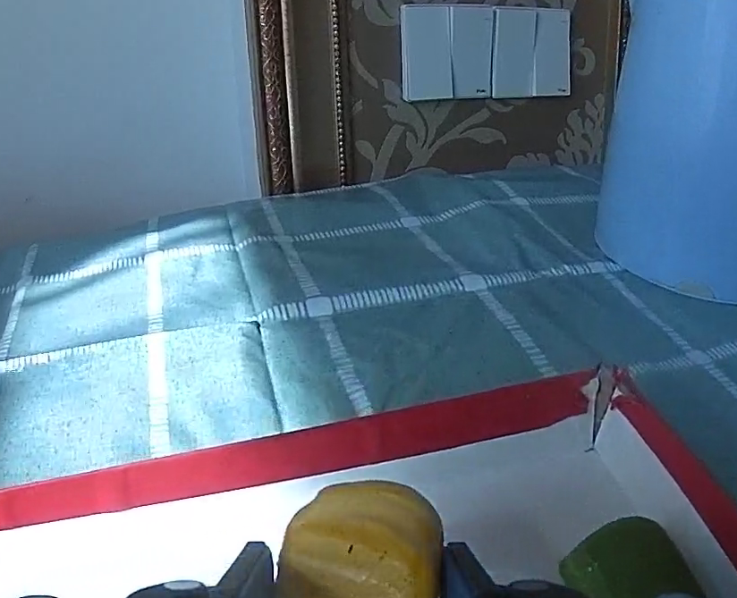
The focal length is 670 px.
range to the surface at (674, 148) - 35.7 centimetres.
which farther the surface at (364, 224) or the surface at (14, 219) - The surface at (14, 219).
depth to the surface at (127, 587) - 18.8 centimetres.
